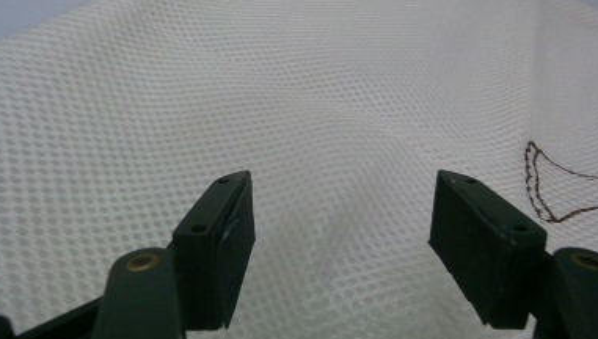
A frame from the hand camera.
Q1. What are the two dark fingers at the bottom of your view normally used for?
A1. They are used for gripping and holding objects.

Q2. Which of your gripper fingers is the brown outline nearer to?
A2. It is nearer to the right finger.

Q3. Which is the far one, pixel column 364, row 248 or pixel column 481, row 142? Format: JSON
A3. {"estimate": "pixel column 481, row 142"}

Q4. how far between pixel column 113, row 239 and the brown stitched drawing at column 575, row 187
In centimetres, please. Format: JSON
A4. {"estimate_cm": 23.6}

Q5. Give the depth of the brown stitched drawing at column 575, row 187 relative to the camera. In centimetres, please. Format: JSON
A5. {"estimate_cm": 18.6}

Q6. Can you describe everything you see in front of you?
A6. A pale, textured fabric with a fine mesh-like pattern fills most of my view, with gentle folds across it. My two dark gripper fingers reach in from the bottom, open with nothing between them but the fabric behind. Off to the right there is a dark brown stitched-looking outline, partly cut off by the edge of the picture.

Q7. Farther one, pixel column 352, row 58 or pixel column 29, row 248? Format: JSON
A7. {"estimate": "pixel column 352, row 58"}

